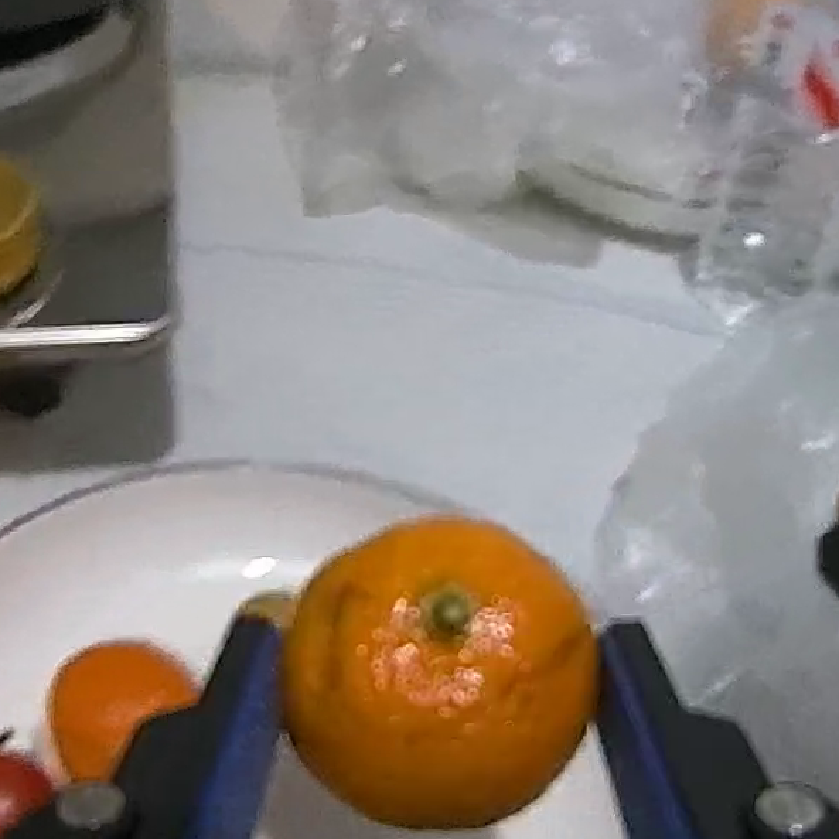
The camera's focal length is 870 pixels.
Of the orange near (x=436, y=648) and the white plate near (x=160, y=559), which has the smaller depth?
orange

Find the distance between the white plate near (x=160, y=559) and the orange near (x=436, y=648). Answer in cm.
12.7

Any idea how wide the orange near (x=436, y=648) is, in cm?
4.2

